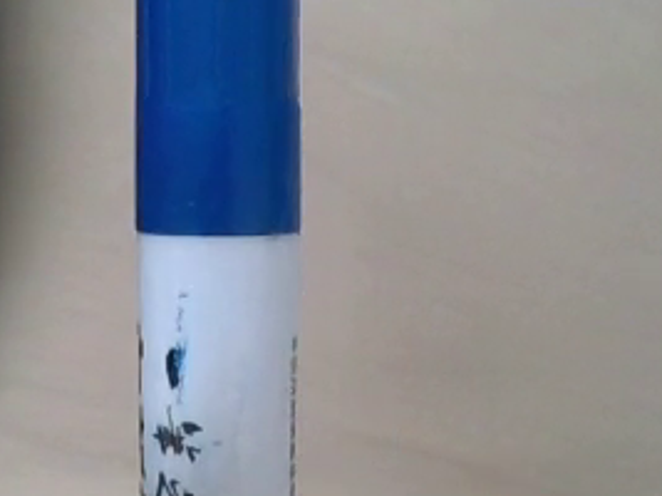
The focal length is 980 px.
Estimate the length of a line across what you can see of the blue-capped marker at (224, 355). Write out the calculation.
Real size ≈ 1.2 cm
Endpoints: (142, 355), (293, 355)
Size in the image = 293 - 142 = 151 px
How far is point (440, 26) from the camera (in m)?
0.158
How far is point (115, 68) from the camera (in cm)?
17.2
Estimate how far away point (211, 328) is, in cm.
7.2
